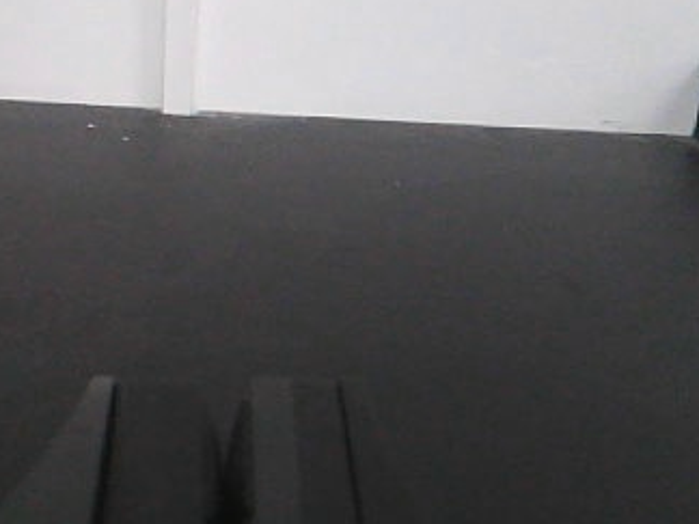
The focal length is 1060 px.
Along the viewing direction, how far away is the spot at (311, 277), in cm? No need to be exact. 59 cm
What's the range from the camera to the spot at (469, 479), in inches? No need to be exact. 17 in
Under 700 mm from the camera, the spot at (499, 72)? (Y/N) N
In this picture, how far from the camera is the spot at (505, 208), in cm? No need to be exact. 71 cm
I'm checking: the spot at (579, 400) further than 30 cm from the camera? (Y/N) Y
